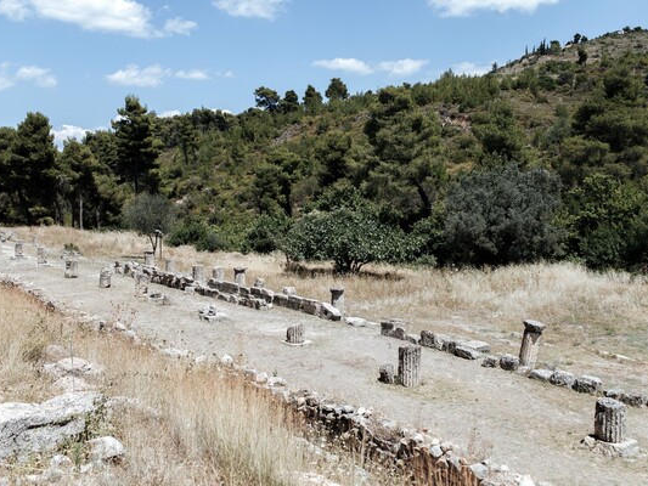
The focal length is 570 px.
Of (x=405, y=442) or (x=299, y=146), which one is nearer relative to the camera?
(x=405, y=442)

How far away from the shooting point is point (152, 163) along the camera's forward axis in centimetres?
4955

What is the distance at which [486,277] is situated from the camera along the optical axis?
22473 millimetres

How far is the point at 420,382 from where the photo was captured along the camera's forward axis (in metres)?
10.7

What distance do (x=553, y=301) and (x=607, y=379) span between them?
710 centimetres

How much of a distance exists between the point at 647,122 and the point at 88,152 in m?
41.3

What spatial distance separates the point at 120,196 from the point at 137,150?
5.59 m

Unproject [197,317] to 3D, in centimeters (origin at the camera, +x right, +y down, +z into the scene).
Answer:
(-362, 214, 1639)

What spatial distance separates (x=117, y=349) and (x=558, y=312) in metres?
13.4

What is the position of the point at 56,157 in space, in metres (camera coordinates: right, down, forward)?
(-21.14, -6.78, 45.41)

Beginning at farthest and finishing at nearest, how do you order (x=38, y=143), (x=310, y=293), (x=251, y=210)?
1. (x=251, y=210)
2. (x=38, y=143)
3. (x=310, y=293)

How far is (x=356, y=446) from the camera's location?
7.69 meters

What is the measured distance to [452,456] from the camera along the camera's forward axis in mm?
6565

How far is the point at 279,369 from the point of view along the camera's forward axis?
11402 mm

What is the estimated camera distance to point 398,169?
34.0 m

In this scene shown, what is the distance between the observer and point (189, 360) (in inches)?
409

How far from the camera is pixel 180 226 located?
131 ft

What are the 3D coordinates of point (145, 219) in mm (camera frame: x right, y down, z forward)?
(-10009, -1330, 32120)

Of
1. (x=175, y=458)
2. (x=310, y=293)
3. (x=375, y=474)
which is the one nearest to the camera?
(x=175, y=458)

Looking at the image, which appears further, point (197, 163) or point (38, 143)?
point (197, 163)

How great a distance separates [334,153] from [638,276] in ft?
103

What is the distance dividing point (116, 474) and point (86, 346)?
5642 mm

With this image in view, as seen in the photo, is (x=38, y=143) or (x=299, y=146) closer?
(x=38, y=143)
